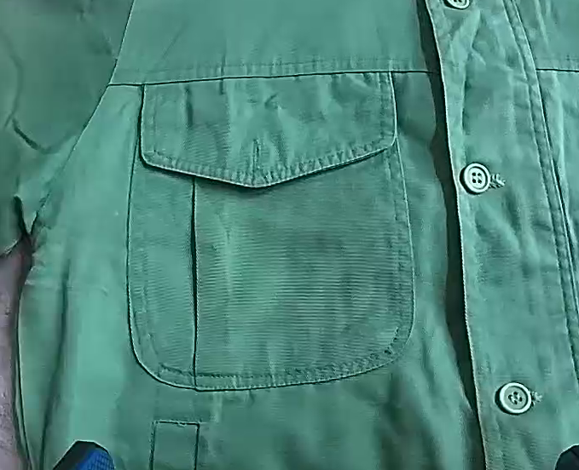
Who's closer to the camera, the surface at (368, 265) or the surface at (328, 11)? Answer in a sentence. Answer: The surface at (368, 265) is closest.
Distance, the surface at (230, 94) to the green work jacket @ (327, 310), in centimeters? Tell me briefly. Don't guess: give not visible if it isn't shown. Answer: About 12.8 centimetres apart.
